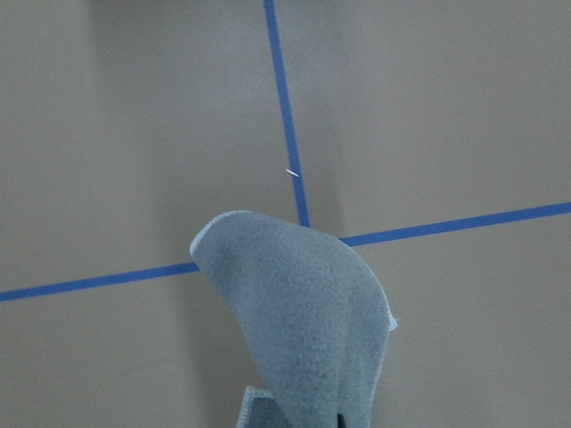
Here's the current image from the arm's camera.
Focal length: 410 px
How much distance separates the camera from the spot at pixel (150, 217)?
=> 42.5 centimeters
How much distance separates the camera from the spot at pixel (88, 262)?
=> 42.9 centimeters
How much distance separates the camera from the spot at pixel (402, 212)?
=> 40.3 centimeters
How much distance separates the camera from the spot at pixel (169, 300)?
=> 42.0 centimeters
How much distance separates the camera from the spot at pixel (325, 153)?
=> 41.2 centimeters
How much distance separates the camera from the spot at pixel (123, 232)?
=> 42.7 centimeters
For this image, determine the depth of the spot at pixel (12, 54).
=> 44.6 centimeters
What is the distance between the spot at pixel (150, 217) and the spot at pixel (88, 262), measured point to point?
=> 8.1 centimeters
